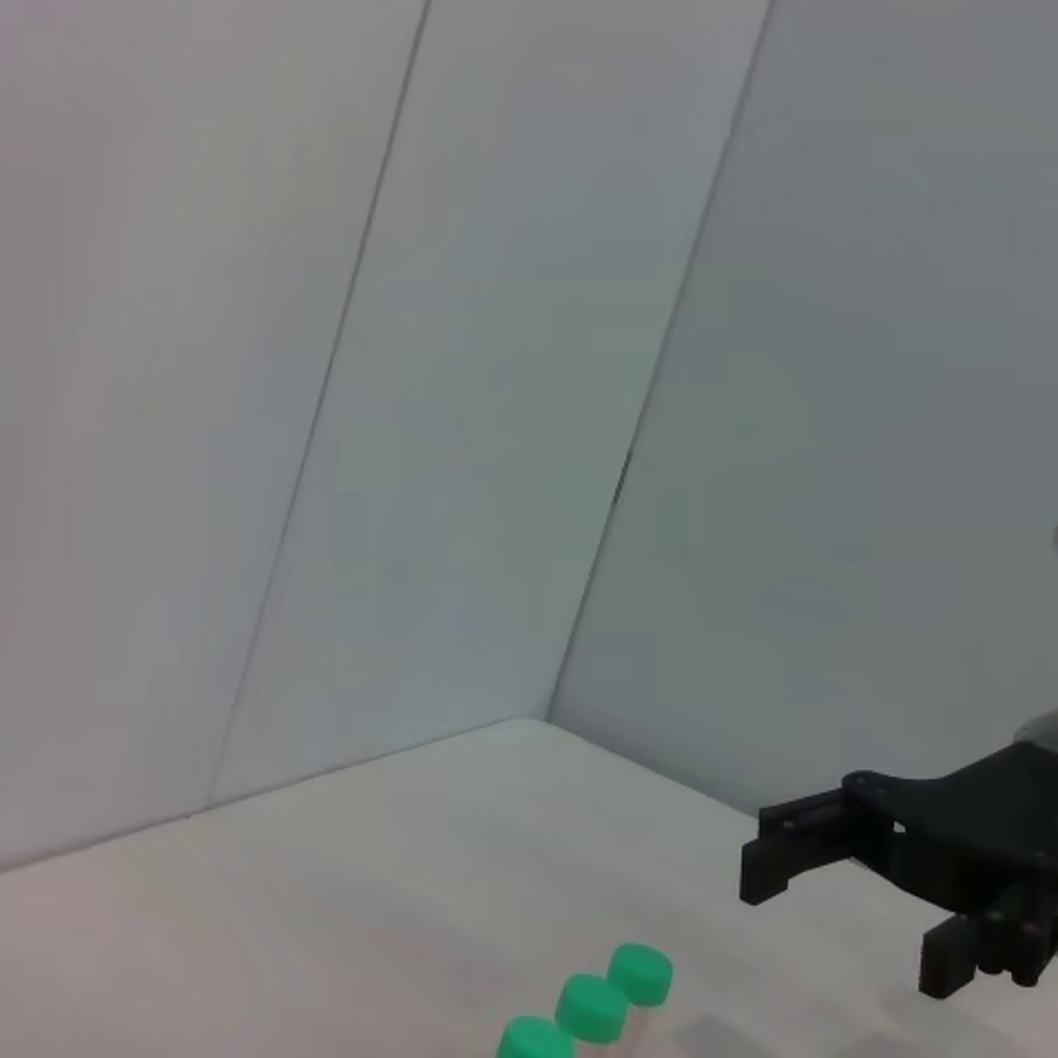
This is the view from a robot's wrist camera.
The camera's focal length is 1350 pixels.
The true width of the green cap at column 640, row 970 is 1.9 centimetres.
